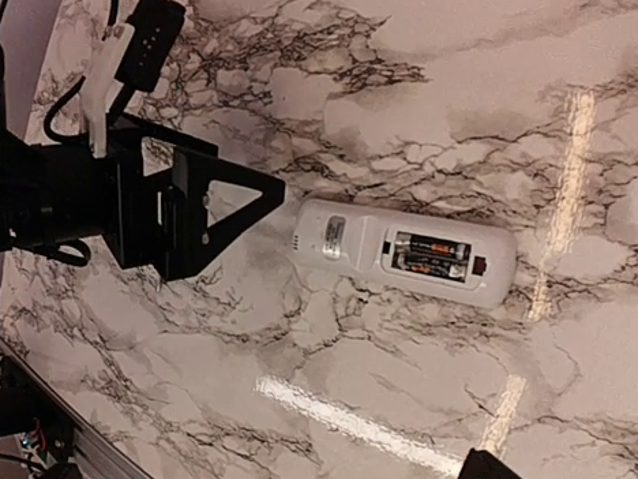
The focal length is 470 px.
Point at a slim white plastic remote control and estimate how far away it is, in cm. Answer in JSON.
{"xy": [454, 261], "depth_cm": 24.5}
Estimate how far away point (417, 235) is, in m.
0.260
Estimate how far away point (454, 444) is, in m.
0.257
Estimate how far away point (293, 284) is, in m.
0.330
